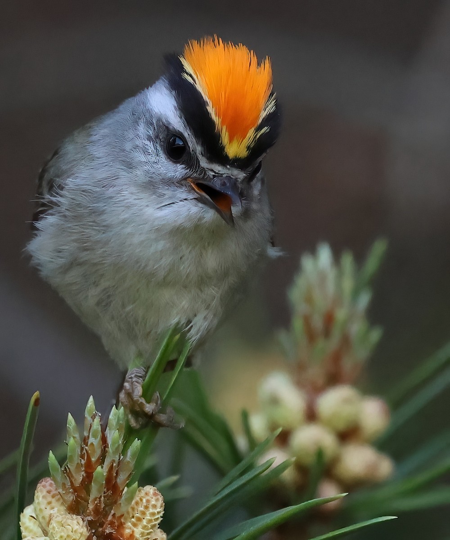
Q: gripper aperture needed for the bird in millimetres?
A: In reality, the bird is 37 millimeters wide.
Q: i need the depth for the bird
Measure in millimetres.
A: In this image, the depth of the bird is roughly 142 millimeters.
